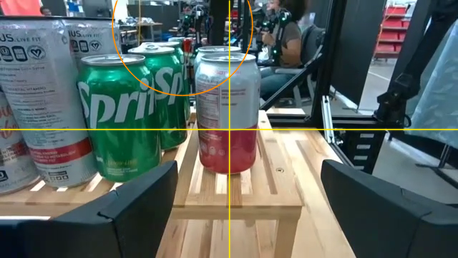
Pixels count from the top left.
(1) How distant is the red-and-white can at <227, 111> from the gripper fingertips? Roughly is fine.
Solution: 12 centimeters.
